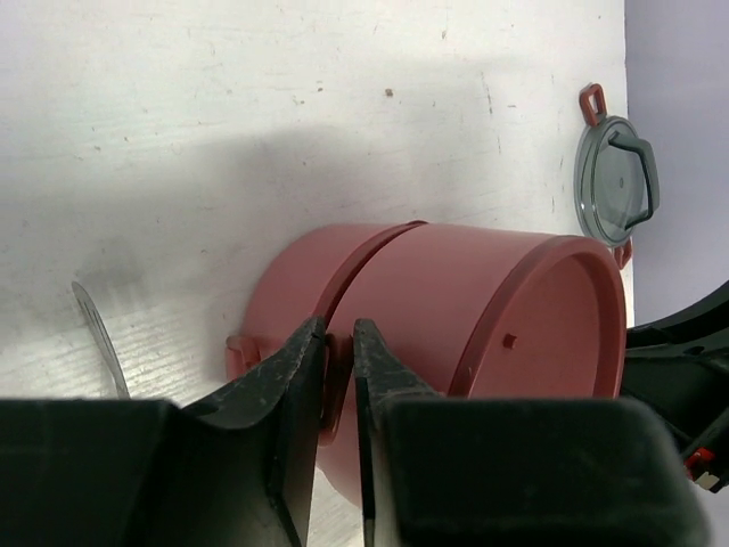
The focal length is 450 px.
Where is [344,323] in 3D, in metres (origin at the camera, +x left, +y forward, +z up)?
(0.005, 0.180, -0.018)

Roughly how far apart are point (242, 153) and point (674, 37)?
553 mm

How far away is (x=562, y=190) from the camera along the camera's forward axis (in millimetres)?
447

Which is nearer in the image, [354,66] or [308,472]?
[308,472]

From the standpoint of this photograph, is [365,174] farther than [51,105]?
Yes

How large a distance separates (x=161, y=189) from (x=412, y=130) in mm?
177

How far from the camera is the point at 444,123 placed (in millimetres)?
332

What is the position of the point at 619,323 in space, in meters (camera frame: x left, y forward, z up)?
(-0.126, 0.212, -0.022)

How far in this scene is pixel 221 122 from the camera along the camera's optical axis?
0.748 feet

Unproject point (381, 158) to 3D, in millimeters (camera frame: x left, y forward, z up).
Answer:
(-16, 296, 79)

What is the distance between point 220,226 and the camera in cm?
23.3

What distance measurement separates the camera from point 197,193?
22.3cm

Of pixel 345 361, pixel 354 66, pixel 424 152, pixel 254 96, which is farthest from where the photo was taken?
pixel 424 152

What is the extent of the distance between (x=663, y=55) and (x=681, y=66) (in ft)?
0.082

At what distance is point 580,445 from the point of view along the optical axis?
3.2 cm

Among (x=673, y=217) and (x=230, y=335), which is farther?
(x=673, y=217)

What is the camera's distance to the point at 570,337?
204mm

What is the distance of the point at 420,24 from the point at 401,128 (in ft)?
0.246

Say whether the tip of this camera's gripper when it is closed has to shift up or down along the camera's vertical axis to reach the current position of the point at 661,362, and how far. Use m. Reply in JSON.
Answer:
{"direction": "down", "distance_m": 0.027}

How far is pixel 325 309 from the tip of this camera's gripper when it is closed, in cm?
4.5

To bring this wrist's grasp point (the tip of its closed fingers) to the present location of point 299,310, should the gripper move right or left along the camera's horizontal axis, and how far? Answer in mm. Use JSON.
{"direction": "left", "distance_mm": 21}

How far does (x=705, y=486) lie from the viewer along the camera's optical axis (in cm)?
21.7

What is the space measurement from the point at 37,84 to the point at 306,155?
13.0 cm

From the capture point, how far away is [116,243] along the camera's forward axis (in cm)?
20.3

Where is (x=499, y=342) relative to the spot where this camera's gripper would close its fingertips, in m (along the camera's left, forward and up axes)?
(-0.054, 0.003, -0.005)

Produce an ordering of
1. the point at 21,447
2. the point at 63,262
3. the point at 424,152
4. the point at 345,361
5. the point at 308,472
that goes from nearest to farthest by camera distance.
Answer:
the point at 21,447 < the point at 308,472 < the point at 345,361 < the point at 63,262 < the point at 424,152

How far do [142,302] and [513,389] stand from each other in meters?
0.171
